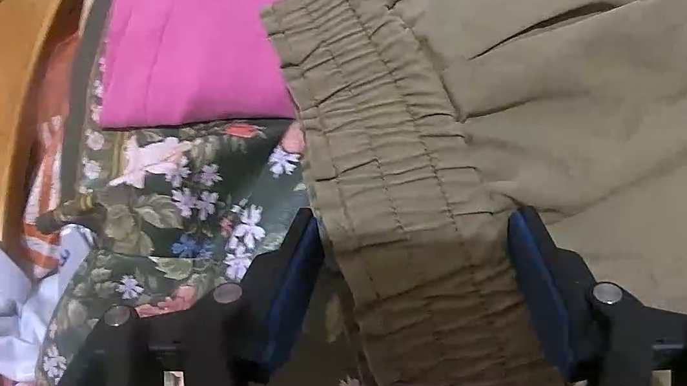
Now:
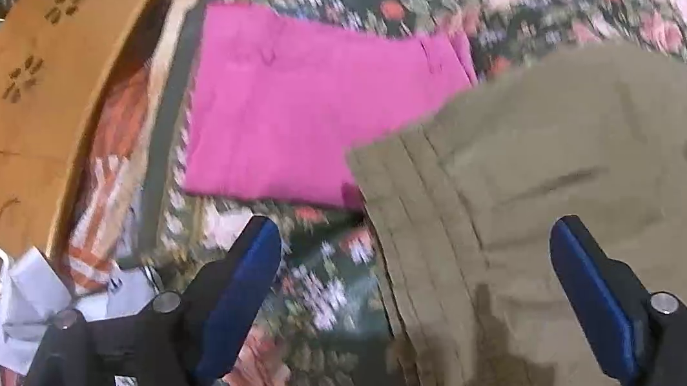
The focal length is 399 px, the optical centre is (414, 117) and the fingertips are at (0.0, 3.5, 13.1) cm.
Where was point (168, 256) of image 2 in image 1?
[76, 205]
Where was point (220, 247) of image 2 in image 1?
[128, 184]
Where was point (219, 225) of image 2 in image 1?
[139, 161]
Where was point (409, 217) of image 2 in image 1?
[344, 80]
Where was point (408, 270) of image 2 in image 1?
[341, 156]
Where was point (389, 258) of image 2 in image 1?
[311, 141]
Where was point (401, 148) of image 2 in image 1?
out of view
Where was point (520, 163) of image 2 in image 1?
out of view
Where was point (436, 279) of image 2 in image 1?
[386, 165]
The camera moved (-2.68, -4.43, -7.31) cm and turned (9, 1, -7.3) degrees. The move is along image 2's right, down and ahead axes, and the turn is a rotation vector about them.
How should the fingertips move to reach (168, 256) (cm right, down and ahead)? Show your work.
In image 1: (76, 205)
Lens distortion: too large to triangulate
Depth by eye ≈ 21.3 cm
Right of the camera ≈ -16.1 cm
Down from the camera ≈ 9.1 cm
Offset = (right, down, depth) - fingertips = (-16.1, 9.1, 21.3) - (0.0, 3.5, 13.1) = (-16.1, 5.6, 8.2) cm
Would closing now pinch that exact spot? no
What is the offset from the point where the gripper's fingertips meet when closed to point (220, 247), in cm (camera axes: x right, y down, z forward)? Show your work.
In image 1: (128, 184)
Lens distortion: too large to triangulate
Depth by eye ≈ 23.0 cm
Right of the camera ≈ -12.8 cm
Down from the camera ≈ 8.6 cm
Offset = (right, down, depth) - fingertips = (-12.8, 8.6, 23.0) - (0.0, 3.5, 13.1) = (-12.8, 5.1, 9.9) cm
Would closing now pinch that exact spot? no
